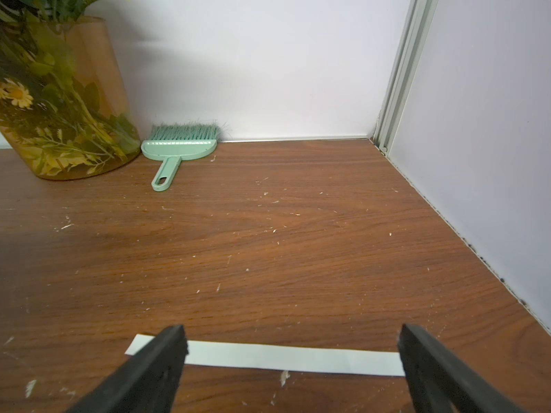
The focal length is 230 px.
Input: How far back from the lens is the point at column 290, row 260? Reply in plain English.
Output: The distance from the camera to the point at column 290, row 260 is 24.1 centimeters.
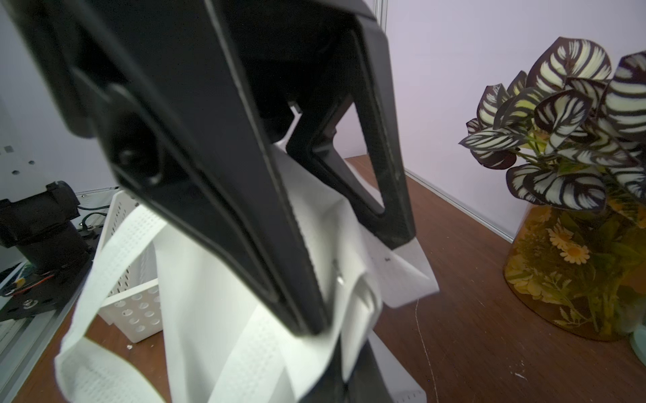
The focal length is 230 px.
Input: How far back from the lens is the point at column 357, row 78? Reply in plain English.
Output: The distance from the camera to the point at column 357, row 78 is 8.4 centimeters.
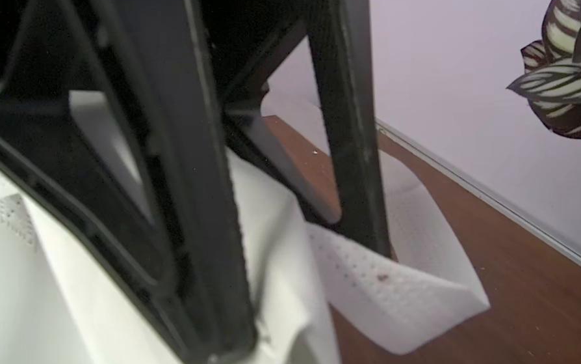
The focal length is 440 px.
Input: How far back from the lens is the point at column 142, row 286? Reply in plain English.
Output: The distance from the camera to the point at column 142, row 286 is 7.2 centimeters.
